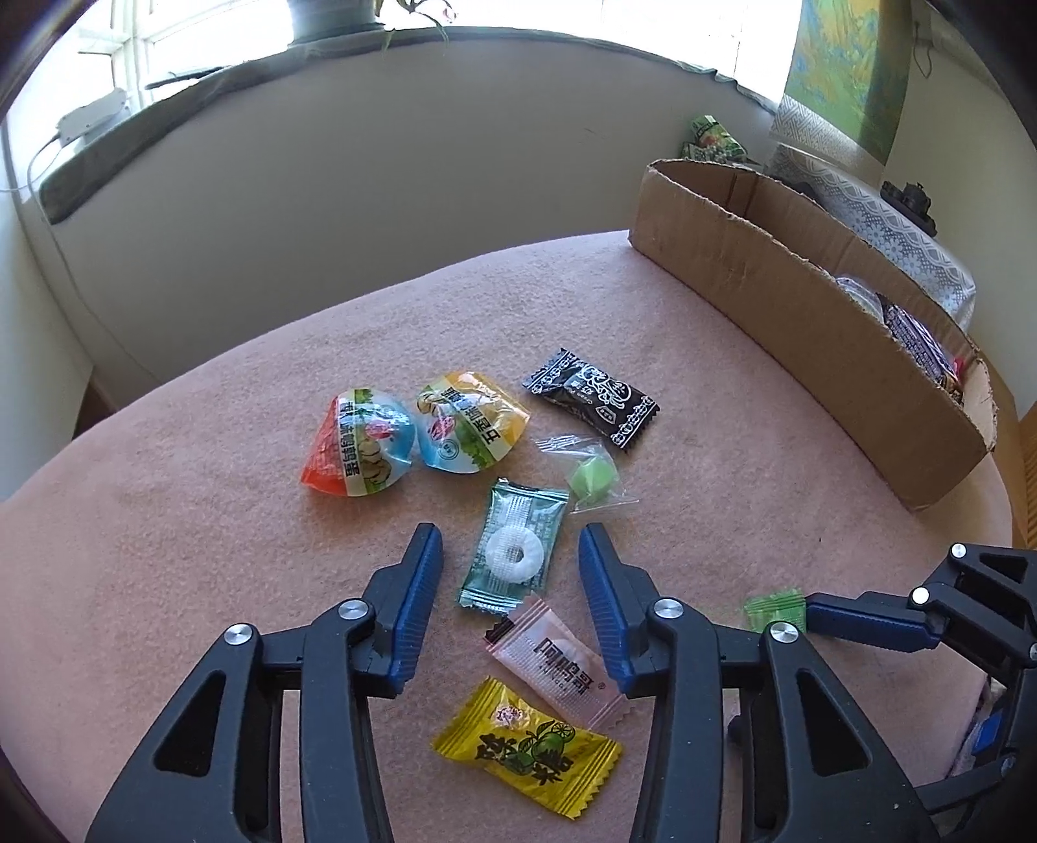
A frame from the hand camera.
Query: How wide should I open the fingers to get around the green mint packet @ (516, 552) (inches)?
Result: 0.9 in.
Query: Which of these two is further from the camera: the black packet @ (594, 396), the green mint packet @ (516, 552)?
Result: The black packet.
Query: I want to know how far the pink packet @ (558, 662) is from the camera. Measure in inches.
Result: 3.9 in.
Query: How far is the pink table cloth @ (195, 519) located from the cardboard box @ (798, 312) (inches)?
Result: 11.2 in.
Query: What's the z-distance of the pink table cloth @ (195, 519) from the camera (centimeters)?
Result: 12.0 cm.
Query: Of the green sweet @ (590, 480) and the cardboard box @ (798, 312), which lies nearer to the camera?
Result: The green sweet.
